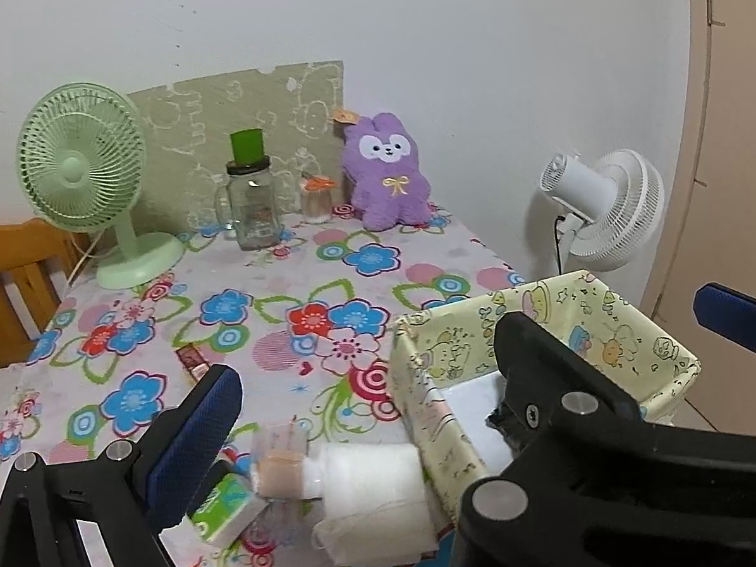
If a printed copy of the photo were rotated by 180 degrees once, where would the green lid be, left or right?
Right.
Looking at this photo's reflection in a mirror, which side of the picture is the green lid on, left or right?
Right.
